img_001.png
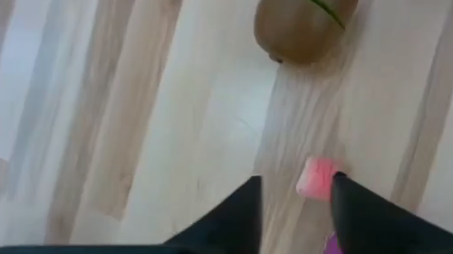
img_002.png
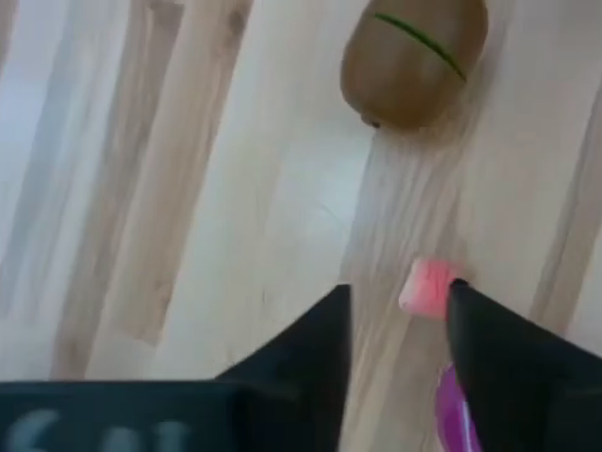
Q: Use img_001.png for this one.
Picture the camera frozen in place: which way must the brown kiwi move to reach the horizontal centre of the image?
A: left
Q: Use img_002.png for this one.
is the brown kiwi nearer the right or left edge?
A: right
